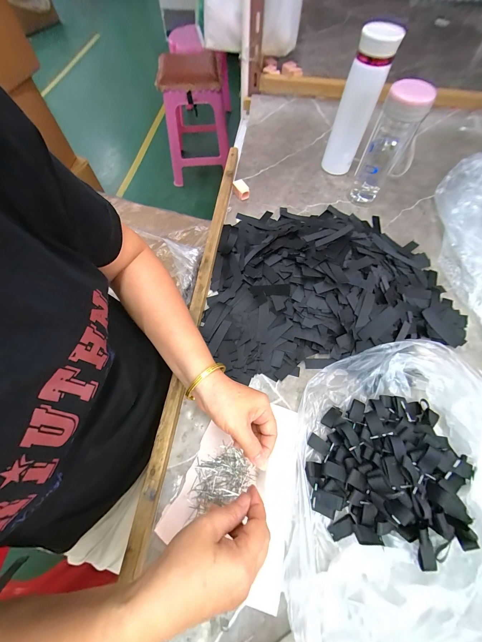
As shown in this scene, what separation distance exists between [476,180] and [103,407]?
2.631 feet

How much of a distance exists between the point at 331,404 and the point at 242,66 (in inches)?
33.33

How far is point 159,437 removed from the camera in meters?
0.314

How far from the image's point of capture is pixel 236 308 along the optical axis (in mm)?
412

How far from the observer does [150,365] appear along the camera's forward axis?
0.348m

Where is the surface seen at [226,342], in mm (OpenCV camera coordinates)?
(-22, 33, 381)

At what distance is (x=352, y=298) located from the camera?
14.30 inches

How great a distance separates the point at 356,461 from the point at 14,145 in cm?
42.4

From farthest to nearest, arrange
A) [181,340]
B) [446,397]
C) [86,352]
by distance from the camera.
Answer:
1. [446,397]
2. [181,340]
3. [86,352]

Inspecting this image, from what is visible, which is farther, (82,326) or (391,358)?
(391,358)

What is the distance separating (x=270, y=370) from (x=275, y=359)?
1.8cm

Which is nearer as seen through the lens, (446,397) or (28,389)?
(28,389)

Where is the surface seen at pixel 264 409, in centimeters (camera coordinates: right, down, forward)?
(2.8, 10.3, 28.8)

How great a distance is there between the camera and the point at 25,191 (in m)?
0.172

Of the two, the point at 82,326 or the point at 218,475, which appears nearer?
the point at 82,326

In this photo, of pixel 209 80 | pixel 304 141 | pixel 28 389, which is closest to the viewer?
pixel 28 389

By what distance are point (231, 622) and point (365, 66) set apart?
2.660ft

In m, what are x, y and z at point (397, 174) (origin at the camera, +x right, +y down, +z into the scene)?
(0.315, -0.296, 0.500)

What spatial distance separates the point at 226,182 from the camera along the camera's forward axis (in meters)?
0.523

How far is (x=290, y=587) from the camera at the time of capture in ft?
0.842

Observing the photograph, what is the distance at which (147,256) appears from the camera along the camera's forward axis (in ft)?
1.106

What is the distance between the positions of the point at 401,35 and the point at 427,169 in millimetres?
300

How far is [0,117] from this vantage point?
153mm
